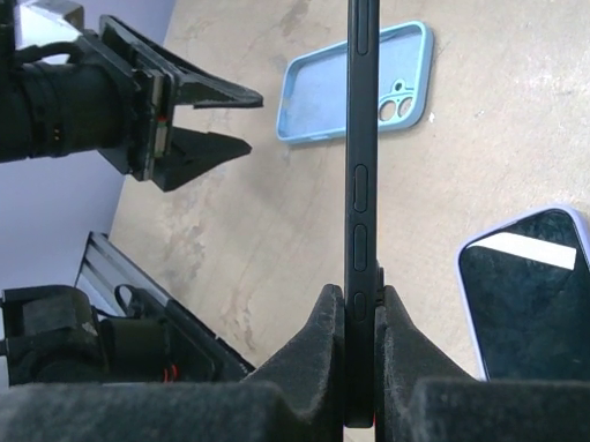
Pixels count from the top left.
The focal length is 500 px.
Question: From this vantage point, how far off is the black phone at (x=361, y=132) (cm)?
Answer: About 11.9 cm.

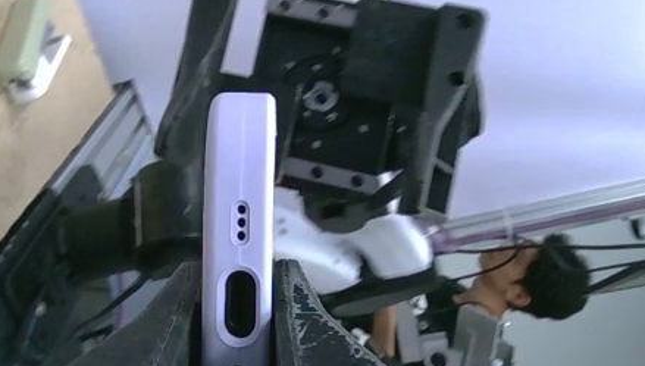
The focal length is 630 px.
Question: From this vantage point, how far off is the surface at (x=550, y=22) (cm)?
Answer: About 73.0 cm.

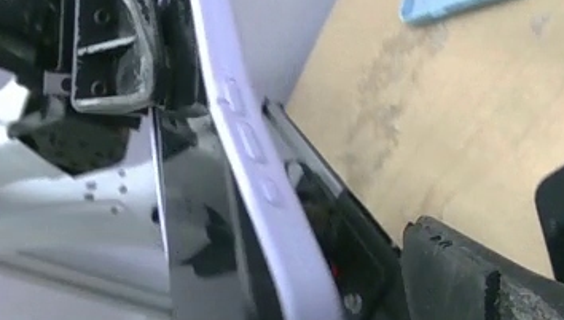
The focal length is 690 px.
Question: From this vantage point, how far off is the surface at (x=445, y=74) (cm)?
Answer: About 53.6 cm.

